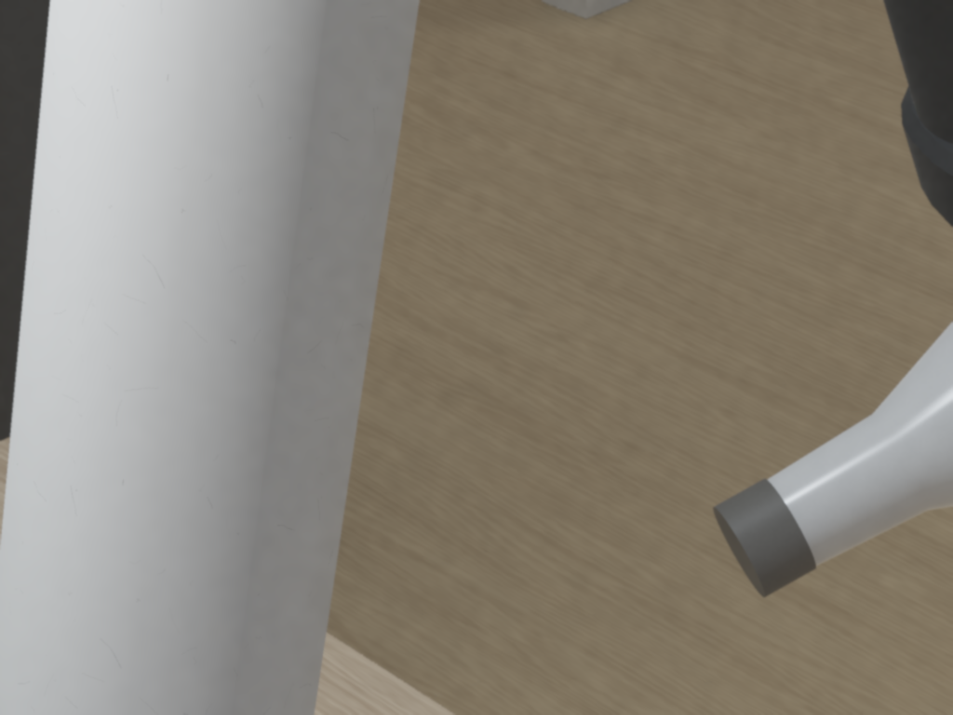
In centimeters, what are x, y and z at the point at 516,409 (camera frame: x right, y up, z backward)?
(4.3, -5.6, -297.4)

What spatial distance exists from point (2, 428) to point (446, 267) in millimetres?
1065

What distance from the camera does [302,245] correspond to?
0.566 metres

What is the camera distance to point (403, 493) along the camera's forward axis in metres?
2.835

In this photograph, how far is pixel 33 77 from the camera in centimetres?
214.2

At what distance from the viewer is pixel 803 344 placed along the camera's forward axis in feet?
10.105

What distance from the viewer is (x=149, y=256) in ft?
1.841

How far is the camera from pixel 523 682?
2.556 meters

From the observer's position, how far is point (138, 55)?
54.6 cm

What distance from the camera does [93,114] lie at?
0.557m

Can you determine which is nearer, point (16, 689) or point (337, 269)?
point (337, 269)

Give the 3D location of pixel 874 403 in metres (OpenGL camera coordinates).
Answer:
(0.429, -0.050, -2.969)

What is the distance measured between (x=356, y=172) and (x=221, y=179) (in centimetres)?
3.1

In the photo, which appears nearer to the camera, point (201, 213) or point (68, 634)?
point (201, 213)

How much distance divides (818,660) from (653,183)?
3.259 ft

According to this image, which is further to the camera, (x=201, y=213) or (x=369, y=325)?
(x=369, y=325)

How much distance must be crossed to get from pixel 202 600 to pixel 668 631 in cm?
205.2

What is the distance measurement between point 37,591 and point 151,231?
0.093 meters

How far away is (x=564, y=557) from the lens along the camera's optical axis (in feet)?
8.959

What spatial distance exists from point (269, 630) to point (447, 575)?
6.912 feet

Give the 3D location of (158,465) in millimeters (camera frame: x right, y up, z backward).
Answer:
(-67, -23, -579)
